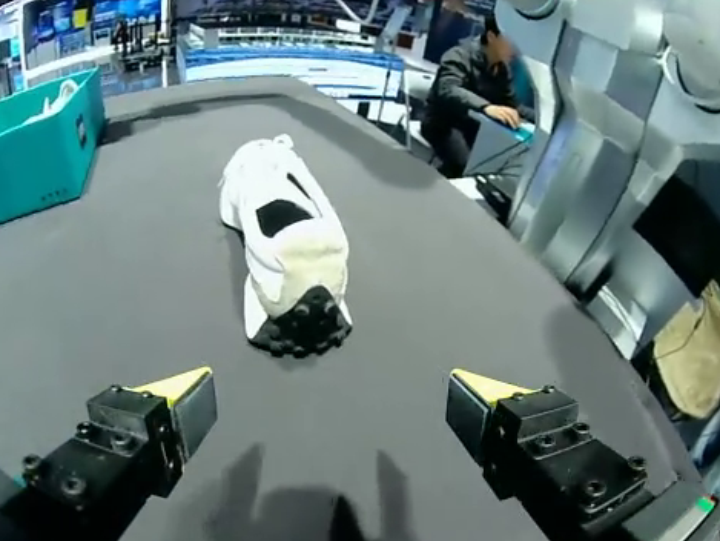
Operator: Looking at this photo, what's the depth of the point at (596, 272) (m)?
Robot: 0.698 meters
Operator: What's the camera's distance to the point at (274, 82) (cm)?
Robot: 86.9 centimeters
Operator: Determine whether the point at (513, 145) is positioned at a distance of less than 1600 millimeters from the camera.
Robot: yes
